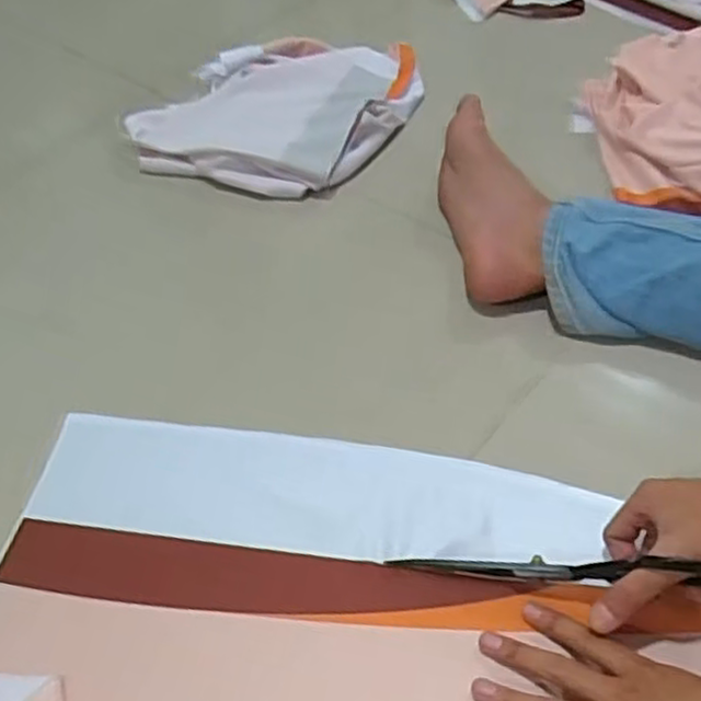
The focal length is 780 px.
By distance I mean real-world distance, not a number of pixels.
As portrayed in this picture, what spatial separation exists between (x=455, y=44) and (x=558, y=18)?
0.458ft

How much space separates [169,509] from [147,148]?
1.455ft

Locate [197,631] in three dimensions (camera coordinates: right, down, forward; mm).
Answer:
(-103, 190, 523)

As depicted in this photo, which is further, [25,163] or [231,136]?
[25,163]

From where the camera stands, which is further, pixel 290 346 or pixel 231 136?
pixel 231 136

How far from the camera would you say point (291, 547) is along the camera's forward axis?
1.835 ft

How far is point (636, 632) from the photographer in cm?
48.8

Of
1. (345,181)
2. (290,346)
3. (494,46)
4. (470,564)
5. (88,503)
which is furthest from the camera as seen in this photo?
(494,46)

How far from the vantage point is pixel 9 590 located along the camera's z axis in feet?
1.838

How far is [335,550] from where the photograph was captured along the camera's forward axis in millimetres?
553

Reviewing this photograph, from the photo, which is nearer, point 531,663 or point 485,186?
point 531,663

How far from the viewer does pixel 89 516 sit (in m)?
0.594

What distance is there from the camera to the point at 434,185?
850mm

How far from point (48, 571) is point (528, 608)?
341mm

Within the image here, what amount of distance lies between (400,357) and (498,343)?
0.087 metres

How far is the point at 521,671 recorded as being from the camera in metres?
0.475

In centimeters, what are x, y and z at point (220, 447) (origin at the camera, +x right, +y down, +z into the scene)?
(-10.1, 7.6, 61.5)

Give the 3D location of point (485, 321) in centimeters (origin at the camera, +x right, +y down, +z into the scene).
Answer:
(12.0, -2.5, 68.6)

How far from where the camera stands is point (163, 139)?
0.874 metres

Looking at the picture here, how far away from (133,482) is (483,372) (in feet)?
0.953

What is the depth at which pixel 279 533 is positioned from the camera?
56.7cm

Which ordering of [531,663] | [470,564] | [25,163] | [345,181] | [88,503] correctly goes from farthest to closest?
[25,163] > [345,181] > [88,503] > [470,564] > [531,663]

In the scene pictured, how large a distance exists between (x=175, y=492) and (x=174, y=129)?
0.449 meters
